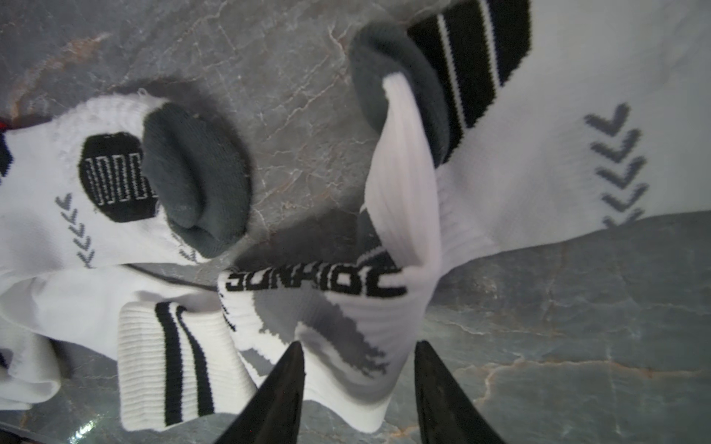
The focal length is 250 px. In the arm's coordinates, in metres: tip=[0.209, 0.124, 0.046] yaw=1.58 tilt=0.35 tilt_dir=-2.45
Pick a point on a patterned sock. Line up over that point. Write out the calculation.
Patterned sock: at (85, 213)
Going straight down, the gripper lands at: (374, 306)
Offset right in the picture ≈ -0.176 m
Offset up in the picture ≈ 0.039 m
Picture right, in the arm's axes = (cos(yaw), sin(yaw)) = (cos(1.58), sin(1.58)) = (-0.009, 1.000)
Picture up, in the arm's axes = (-sin(yaw), cos(yaw)) = (-1.000, -0.009)
Move = offset right * picture right + offset up * picture up = -0.176 * (-0.009, 1.000) + 0.039 * (-1.000, -0.009) = (-0.037, -0.176) m
New position = tip + move = (0.209, 0.124) + (-0.037, -0.176) = (0.172, -0.052) m
Distance to move = sqrt((-0.037)^2 + (-0.176)^2) = 0.180 m
Lined up before moving (within 0.02 m)? 0.180 >= 0.02, so no
